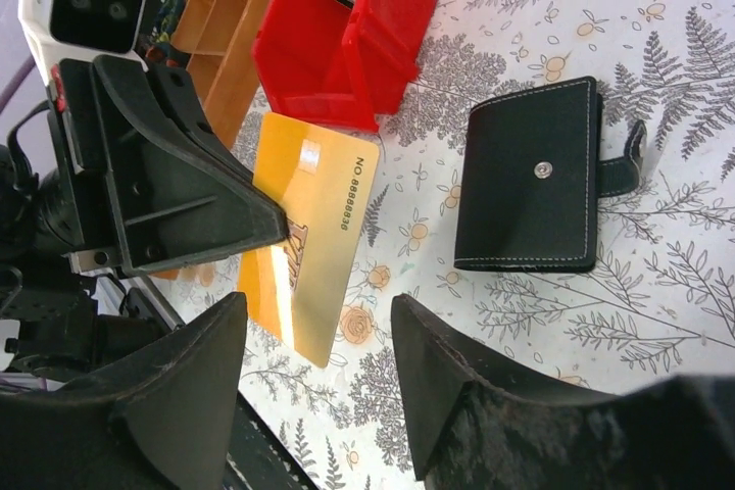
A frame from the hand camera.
In the left-right direction, how far is the black card holder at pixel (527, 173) from the fingers, in centimetres? Reply in plain English.

Taken left-right from the claw, the black card holder is located 11.7 cm right.

what is distance of the black card holder to the camera
Answer in centimetres. Reply in plain English.

From the lens, the black card holder is about 24.7 cm away.

